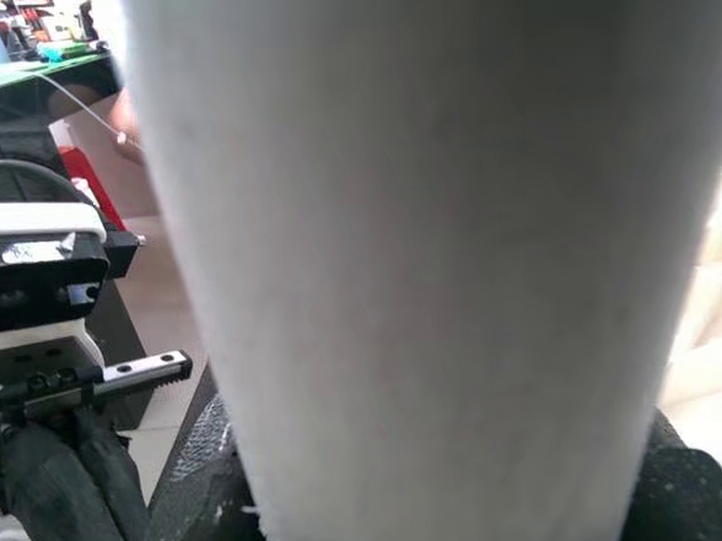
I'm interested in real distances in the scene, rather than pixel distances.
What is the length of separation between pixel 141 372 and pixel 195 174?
20.7 centimetres

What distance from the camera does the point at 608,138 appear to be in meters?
0.04

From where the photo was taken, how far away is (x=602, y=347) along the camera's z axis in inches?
2.09

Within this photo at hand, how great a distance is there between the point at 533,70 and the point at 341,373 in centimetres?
3.6

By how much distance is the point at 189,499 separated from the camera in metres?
0.06

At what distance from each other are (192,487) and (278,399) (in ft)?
0.06

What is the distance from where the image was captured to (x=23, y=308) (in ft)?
0.62

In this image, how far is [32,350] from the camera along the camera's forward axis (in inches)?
7.84

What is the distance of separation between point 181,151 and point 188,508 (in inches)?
1.69

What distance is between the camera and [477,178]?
0.04 m

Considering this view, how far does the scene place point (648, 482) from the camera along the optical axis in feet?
0.20

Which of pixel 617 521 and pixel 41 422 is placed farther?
pixel 41 422

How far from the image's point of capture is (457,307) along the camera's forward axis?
0.05 m

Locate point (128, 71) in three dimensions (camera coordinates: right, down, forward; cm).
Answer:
(-2.3, -2.0, 4.9)

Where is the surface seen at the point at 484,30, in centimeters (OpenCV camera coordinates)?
(1.0, -2.0, 4.0)

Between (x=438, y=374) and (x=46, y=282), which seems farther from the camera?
(x=46, y=282)

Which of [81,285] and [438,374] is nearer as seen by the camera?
[438,374]
